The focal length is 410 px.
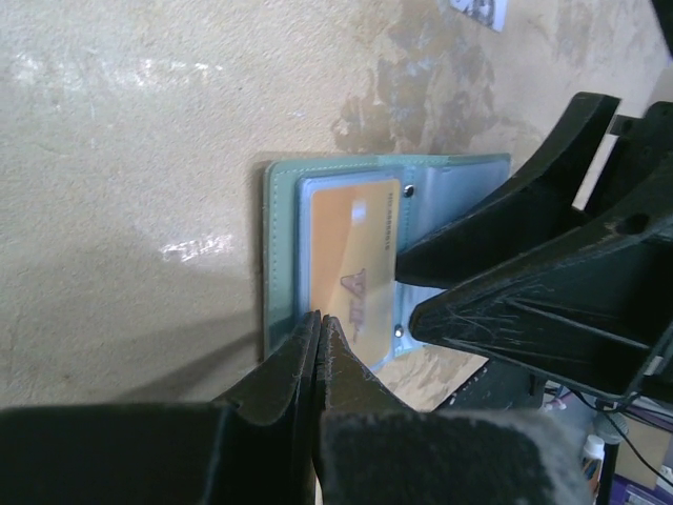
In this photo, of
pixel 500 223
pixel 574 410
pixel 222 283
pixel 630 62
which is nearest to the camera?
pixel 222 283

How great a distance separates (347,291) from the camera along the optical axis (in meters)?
0.166

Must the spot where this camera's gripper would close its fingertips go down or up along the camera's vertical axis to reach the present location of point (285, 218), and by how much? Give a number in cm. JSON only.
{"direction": "up", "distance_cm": 3.7}

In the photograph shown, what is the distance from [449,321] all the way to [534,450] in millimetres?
123

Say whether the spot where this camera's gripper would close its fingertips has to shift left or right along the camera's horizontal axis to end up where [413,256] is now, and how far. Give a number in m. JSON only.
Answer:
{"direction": "right", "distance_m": 0.040}

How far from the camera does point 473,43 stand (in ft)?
0.675

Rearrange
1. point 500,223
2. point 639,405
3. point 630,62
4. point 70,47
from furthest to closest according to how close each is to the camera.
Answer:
point 639,405
point 630,62
point 500,223
point 70,47

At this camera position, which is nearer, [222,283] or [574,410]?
[222,283]

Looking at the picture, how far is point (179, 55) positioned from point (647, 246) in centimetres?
15.7

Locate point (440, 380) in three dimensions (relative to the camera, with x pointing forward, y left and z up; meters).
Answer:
(0.269, -0.064, -0.082)

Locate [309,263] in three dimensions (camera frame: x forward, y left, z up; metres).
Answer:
(0.148, 0.012, -0.003)

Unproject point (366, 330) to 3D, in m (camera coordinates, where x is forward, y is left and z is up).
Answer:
(0.180, -0.010, -0.033)

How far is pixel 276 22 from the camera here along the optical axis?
12.6cm

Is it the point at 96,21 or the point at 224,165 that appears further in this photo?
the point at 224,165

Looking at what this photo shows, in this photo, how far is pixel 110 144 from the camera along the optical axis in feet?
0.335

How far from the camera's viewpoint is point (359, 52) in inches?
6.02

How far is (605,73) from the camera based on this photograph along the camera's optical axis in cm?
36.2

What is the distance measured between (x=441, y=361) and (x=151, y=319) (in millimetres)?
193

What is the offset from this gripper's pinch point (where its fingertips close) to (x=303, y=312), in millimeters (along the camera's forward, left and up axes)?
(2, 6, 4)

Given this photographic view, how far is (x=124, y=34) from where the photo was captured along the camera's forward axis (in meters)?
0.099

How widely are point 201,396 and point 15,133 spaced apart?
0.093 m

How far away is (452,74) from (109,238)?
169 millimetres

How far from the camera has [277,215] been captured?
13.6cm

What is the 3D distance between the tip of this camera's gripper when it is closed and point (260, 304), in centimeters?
2.3

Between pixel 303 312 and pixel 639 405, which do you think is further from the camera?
pixel 639 405

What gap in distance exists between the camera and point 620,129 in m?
0.178
